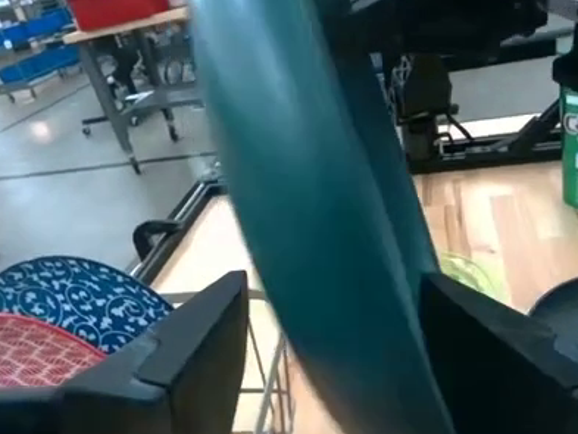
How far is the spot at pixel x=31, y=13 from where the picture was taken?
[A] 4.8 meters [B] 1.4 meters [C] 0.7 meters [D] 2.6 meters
[A] 4.8 meters
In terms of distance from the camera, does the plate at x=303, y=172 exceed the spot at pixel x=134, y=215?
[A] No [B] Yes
[A] No
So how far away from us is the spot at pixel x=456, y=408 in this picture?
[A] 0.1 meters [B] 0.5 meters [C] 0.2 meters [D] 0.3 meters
[A] 0.1 meters
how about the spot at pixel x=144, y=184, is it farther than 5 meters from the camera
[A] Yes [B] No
[B] No
